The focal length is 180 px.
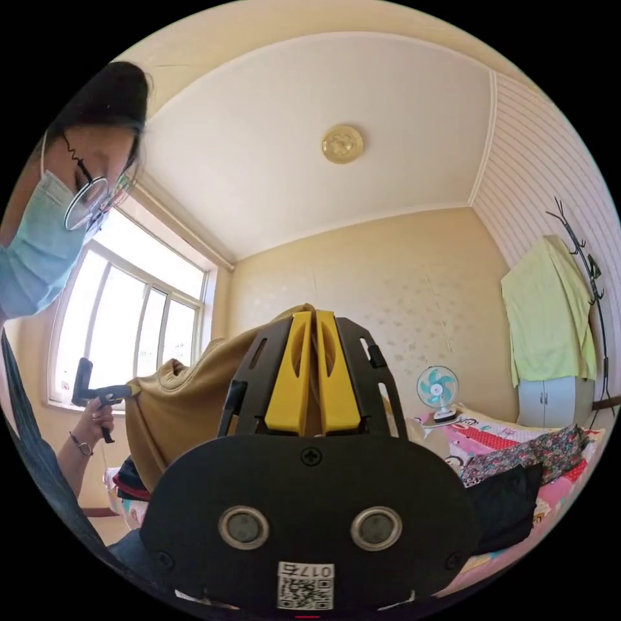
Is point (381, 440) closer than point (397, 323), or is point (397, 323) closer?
point (381, 440)

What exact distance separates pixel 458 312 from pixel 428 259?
76.5cm

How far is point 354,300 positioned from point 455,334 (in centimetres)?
127.9

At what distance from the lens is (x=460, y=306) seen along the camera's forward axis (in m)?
1.714

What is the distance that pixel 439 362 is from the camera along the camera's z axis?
166.1cm

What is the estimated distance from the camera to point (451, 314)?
1.739m

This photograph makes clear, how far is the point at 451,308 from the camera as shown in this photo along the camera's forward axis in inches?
68.95

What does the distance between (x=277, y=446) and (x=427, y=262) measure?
2532 millimetres

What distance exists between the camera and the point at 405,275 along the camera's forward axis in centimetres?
202.1

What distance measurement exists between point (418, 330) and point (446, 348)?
38.5 cm

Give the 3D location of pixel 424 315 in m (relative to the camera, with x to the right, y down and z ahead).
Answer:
(1.288, -0.022, 1.845)

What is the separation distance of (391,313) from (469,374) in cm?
118.0

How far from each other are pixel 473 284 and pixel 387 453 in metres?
2.632

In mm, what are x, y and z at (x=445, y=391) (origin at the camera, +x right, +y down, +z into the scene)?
(1211, 660, 1299)

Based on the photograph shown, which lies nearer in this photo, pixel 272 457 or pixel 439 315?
pixel 272 457

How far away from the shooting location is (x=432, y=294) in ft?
6.119

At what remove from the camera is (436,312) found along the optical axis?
1.801 meters

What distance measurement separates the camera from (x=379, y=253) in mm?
2196

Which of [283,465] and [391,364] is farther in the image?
[391,364]

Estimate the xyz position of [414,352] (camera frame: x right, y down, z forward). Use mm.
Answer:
(1127, 375, 1782)

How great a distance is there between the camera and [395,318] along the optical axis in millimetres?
1943
